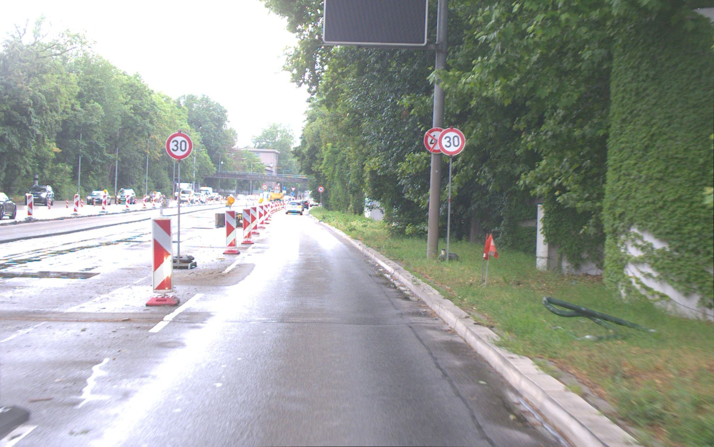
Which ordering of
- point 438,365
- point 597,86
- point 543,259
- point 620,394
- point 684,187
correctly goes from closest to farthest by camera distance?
point 620,394 < point 438,365 < point 684,187 < point 597,86 < point 543,259

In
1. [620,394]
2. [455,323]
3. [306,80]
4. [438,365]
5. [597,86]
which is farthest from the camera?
[306,80]

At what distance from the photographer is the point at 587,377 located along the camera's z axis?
10336 millimetres

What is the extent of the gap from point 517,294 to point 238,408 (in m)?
10.1

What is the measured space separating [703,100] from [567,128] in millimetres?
8592

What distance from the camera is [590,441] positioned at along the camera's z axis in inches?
309

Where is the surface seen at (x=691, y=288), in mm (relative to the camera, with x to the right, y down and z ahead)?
(4663, 961, 17620)

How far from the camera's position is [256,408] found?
932cm

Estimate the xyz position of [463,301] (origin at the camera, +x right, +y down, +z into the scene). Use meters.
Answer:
(1.50, 1.13, 17.66)

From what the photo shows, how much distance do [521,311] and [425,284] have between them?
5.20 m

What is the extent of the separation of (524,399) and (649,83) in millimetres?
9466

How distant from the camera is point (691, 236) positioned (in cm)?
1762

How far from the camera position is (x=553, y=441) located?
27.4 ft

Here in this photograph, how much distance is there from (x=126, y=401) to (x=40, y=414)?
1.43 m

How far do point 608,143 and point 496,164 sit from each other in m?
14.9

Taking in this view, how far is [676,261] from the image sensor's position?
17.9 m

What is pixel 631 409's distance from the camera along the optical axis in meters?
8.21

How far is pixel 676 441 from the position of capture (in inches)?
295

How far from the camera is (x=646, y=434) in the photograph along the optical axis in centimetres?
761

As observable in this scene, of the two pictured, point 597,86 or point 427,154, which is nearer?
point 597,86

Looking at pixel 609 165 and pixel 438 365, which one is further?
pixel 609 165

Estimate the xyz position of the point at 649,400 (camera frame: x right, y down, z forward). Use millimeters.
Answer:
(1903, 1162, 8219)
